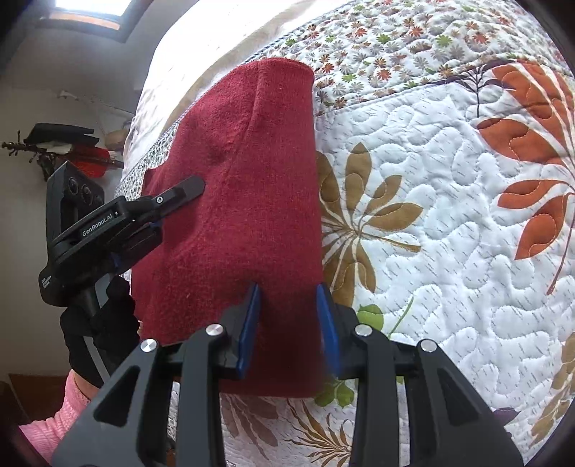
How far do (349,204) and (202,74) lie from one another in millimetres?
372

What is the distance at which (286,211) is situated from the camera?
137 mm

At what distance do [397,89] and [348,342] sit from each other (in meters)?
0.177

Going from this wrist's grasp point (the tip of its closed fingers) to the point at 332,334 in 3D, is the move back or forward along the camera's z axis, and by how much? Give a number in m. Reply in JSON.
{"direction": "back", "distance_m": 0.049}

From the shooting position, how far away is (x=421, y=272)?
0.120 metres

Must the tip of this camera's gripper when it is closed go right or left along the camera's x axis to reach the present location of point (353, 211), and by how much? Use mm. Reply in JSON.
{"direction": "right", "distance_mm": 45}

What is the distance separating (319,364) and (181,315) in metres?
0.102

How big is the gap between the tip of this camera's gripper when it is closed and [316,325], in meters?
0.026

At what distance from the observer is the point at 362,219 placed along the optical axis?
0.482 feet

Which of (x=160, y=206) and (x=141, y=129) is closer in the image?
(x=160, y=206)

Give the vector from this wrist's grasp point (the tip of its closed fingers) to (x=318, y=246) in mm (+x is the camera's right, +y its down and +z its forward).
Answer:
(18, -30, 10)

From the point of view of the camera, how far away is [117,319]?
137mm

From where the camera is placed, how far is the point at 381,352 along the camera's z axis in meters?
0.064

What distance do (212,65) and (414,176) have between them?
38.1 centimetres

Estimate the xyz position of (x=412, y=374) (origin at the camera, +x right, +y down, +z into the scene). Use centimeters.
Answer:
(4.6, 5.1, 6.1)

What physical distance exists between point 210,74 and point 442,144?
1.246ft

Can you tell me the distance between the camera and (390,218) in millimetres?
135

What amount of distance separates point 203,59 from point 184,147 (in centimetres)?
36.6

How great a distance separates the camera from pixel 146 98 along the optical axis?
1.950 ft

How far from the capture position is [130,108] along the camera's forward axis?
1.699m

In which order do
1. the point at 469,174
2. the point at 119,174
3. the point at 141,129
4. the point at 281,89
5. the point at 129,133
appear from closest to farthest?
1. the point at 469,174
2. the point at 281,89
3. the point at 141,129
4. the point at 129,133
5. the point at 119,174

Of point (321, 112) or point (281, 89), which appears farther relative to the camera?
point (321, 112)

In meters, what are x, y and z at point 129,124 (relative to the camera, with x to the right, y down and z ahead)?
(-1.797, -1.264, 1.775)

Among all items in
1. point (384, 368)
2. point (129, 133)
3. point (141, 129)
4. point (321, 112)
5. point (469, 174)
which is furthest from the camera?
point (129, 133)

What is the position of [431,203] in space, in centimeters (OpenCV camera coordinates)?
(9.2, -2.1, 12.0)

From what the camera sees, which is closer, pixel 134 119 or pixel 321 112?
pixel 321 112

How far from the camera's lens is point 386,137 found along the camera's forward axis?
0.138 meters
